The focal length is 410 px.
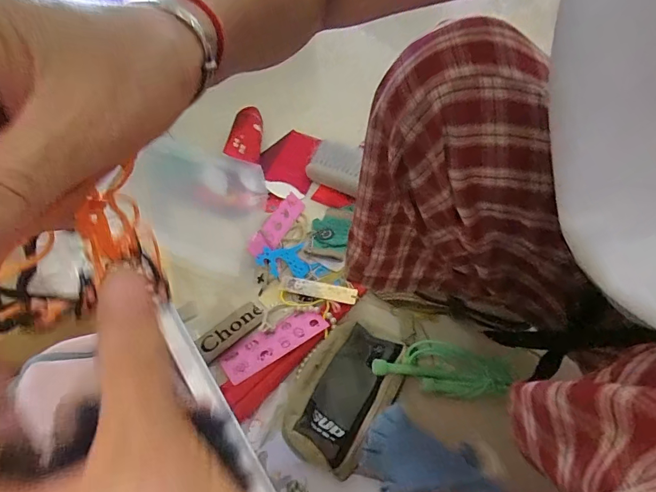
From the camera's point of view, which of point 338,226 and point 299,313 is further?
point 338,226

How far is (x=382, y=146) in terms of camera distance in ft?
1.282

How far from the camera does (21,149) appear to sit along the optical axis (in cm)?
9.9

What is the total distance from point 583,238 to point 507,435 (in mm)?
416

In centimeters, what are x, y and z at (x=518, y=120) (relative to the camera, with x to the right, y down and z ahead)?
(13.4, -9.0, 31.1)

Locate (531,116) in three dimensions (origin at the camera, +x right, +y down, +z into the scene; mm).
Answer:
(144, -93, 313)

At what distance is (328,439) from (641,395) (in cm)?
40.4

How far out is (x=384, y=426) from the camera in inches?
20.21

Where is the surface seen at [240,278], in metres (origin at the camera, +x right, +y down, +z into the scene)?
(-0.139, 0.052, 0.645)

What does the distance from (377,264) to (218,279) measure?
0.249 m

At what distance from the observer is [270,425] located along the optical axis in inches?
20.46

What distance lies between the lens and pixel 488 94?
0.302 metres

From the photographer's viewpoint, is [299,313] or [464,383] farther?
[299,313]

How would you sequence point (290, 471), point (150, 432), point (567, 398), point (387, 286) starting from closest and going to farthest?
point (150, 432)
point (567, 398)
point (290, 471)
point (387, 286)

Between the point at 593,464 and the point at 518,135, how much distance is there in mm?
212

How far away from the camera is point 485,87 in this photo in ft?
0.986

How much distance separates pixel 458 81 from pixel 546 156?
3.66 inches

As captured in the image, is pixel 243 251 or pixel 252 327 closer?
pixel 252 327

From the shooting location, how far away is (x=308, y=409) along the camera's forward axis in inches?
21.22

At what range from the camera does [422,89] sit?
309mm

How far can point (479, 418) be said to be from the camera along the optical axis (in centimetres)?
55.7

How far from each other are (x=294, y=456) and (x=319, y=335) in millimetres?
162

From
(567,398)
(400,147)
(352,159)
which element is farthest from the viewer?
(352,159)
